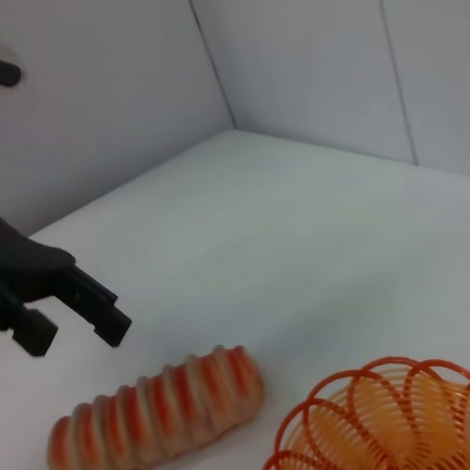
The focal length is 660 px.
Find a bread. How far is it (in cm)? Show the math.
Pixel: (156, 413)
Endpoints: (48, 461), (261, 376)
Size in pixels = sqrt((261 - 48)^2 + (461 - 376)^2) = 229 px
Real size ≈ 14.1 cm
Distance = focal length * real size / size in pixels = 660 * 14.1 / 229 = 40.6 cm
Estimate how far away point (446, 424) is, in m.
0.351
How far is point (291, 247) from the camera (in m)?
0.609
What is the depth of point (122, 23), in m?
0.898
